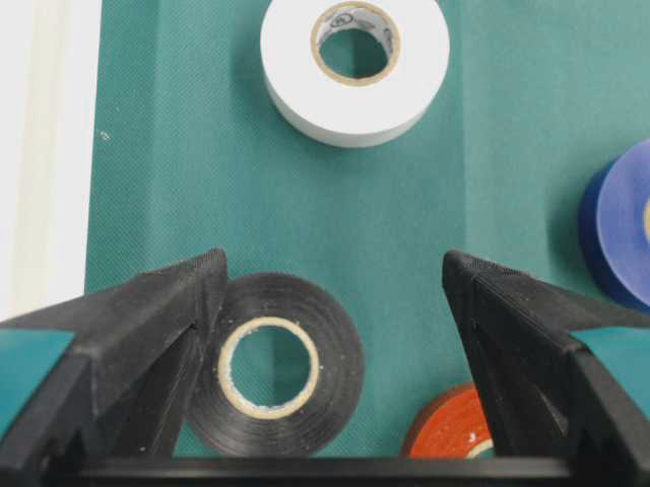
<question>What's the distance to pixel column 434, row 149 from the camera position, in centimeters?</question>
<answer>27.3 cm</answer>
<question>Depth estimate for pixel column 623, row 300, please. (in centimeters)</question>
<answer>25.8 cm</answer>
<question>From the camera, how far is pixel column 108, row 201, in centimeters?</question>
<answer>26.2 cm</answer>
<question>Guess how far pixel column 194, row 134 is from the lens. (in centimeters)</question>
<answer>26.8 cm</answer>
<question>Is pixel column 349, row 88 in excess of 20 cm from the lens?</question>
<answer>yes</answer>
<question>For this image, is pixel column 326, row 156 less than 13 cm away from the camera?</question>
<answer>no</answer>
